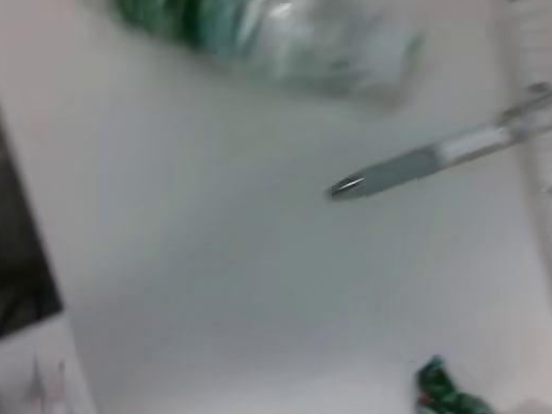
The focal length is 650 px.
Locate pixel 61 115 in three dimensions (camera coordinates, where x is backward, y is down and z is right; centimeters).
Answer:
(-36.8, -5.2, -12.0)

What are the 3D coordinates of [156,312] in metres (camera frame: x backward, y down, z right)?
(-0.312, 0.051, -0.057)

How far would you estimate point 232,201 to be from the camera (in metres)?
0.33

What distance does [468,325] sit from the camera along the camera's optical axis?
285 mm

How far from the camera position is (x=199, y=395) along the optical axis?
0.29 metres

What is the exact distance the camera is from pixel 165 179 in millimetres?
340

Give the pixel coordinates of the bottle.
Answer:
[260, 16]

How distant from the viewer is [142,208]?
0.34 m

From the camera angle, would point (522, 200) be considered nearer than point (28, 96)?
Yes

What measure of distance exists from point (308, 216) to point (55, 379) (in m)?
0.14

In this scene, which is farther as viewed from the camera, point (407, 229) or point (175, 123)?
point (175, 123)

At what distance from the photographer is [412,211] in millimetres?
310

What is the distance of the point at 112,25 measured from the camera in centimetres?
38.7

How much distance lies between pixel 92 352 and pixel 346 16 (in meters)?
0.22

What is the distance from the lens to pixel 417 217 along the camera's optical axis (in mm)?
308

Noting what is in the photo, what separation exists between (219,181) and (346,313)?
96 millimetres

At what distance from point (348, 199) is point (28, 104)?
7.59 inches

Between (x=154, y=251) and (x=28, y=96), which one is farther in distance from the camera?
(x=28, y=96)
